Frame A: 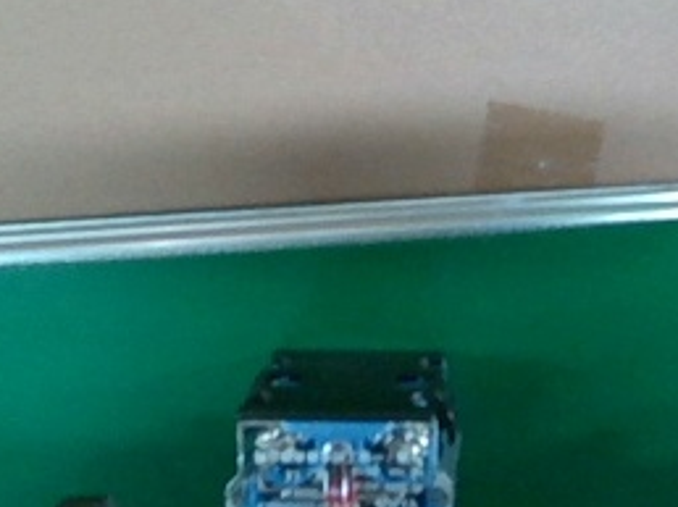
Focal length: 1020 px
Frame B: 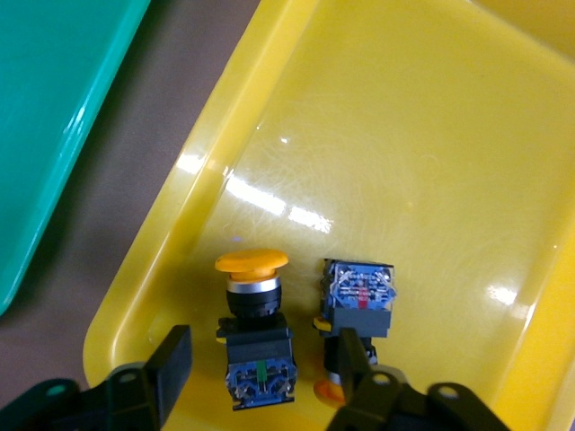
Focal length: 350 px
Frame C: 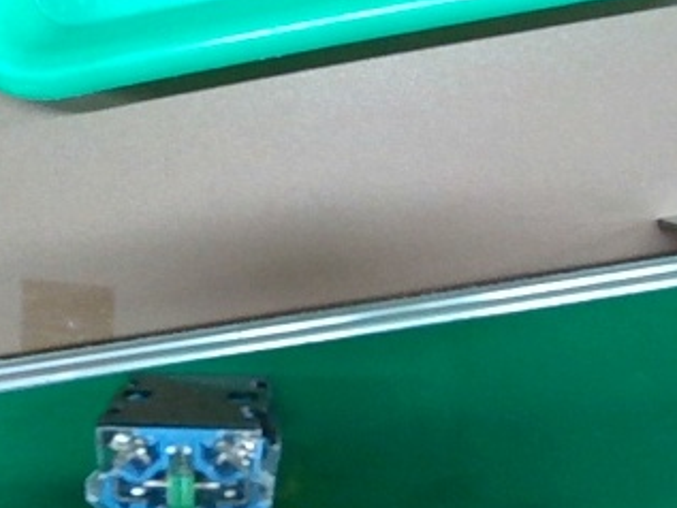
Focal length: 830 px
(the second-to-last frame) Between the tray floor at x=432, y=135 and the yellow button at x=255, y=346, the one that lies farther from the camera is the tray floor.
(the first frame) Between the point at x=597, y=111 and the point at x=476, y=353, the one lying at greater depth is the point at x=597, y=111.
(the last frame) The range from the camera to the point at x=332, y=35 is 22.3 cm.
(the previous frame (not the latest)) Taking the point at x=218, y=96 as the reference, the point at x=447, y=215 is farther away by 4.4 cm.
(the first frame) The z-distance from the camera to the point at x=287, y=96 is 25.7 cm.
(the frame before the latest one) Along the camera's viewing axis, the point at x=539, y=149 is 23.1 cm out.
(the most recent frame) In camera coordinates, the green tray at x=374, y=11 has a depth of 22.1 cm.
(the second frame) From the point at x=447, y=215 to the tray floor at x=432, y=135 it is 5.2 cm.
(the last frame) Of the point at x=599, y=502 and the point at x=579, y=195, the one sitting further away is the point at x=579, y=195.
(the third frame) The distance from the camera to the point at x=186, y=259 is 26.0 cm.
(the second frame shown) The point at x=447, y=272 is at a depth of 22.1 cm.
